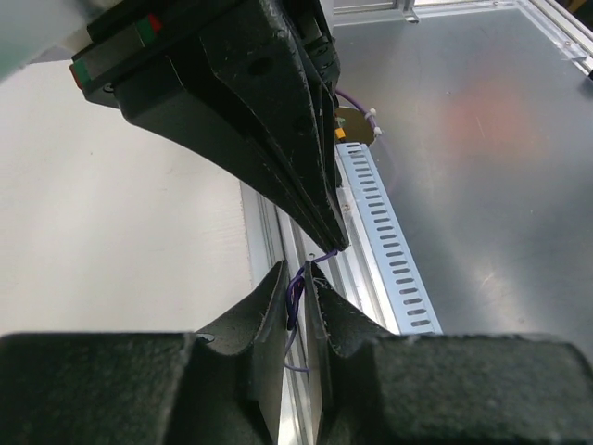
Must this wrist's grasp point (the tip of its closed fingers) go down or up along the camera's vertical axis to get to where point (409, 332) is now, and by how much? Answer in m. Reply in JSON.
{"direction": "down", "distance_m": 0.078}

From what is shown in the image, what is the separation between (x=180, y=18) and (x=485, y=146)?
467mm

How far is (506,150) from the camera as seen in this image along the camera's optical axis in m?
0.464

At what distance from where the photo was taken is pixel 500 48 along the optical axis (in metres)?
0.592

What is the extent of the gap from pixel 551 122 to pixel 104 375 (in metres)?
0.609

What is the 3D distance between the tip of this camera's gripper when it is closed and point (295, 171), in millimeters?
40

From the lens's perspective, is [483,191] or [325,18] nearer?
[325,18]

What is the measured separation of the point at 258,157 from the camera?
0.441 feet

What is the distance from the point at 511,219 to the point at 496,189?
43 millimetres

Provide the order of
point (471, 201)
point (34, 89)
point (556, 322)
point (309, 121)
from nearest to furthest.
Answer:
point (309, 121)
point (556, 322)
point (471, 201)
point (34, 89)

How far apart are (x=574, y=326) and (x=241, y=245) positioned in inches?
12.95

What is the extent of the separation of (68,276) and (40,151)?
0.655ft

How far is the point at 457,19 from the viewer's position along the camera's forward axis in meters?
0.638

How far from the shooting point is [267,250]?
15.05 inches

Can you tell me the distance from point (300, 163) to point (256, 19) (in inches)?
2.29

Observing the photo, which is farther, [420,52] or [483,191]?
[420,52]

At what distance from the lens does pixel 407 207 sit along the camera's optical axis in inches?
16.34

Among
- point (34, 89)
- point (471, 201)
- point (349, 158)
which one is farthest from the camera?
point (34, 89)

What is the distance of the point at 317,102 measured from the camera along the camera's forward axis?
14.4 cm

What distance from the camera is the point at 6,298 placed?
349mm

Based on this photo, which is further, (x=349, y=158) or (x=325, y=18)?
(x=349, y=158)

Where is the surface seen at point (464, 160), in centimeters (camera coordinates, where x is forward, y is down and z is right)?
(45.4, -8.5, 20.8)

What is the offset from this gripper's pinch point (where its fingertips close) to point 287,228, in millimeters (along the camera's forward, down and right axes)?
(247, -17, -10)

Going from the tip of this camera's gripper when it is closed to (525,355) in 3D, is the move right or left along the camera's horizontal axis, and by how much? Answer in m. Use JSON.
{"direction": "right", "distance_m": 0.022}

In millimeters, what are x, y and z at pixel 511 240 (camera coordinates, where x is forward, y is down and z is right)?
(389, 13, 230)

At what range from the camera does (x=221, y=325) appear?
8.5cm

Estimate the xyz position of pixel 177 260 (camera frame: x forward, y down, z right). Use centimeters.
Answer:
(37.2, 3.4, -12.4)
